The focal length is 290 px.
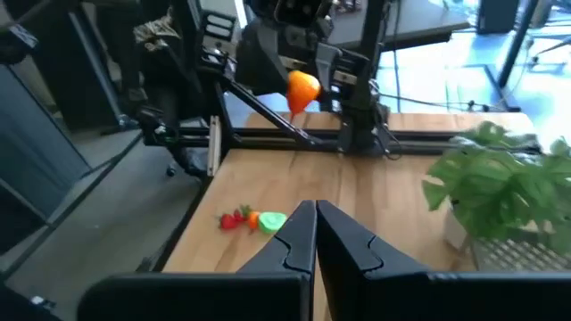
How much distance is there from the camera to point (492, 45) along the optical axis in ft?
9.462

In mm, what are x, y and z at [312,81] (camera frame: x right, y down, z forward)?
(19, -66, 244)

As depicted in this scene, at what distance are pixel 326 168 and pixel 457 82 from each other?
2.321 metres

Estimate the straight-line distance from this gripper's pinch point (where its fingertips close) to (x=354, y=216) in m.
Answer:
0.498

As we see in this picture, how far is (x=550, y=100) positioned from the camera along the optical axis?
2140 millimetres

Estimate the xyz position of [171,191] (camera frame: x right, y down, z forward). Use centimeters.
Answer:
(-78.6, 20.7, 190.2)

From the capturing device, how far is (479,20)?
2.951 metres

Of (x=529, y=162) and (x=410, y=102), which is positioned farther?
(x=410, y=102)

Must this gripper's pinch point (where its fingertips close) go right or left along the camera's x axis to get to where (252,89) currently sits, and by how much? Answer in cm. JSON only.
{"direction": "left", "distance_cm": 4.8}

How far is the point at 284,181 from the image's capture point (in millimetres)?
683

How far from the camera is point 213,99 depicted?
70.1 cm

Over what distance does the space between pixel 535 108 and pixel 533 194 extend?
93.44 inches

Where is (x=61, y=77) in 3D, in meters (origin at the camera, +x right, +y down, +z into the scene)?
(-1.906, -0.687, 2.369)

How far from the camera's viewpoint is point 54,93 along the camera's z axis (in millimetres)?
2460

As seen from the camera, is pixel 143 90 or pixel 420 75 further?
pixel 420 75

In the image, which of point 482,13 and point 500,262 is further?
point 482,13

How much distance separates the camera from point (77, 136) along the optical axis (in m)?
2.599

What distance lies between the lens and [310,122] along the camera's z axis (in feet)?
2.787

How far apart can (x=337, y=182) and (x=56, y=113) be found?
2.964 meters

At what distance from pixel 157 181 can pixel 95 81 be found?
1.115 metres

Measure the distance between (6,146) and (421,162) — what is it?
84.28 inches

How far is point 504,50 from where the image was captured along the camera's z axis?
276.0 centimetres

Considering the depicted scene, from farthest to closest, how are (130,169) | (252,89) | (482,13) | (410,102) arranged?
(482,13), (410,102), (130,169), (252,89)

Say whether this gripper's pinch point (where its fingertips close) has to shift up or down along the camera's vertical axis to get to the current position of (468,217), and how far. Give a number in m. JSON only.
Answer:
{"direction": "down", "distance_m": 0.054}

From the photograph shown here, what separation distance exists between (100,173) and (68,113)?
0.874m

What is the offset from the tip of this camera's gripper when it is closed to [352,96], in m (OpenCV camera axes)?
(0.065, -0.095, 0.241)

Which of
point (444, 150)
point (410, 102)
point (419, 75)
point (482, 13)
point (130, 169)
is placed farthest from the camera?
point (482, 13)
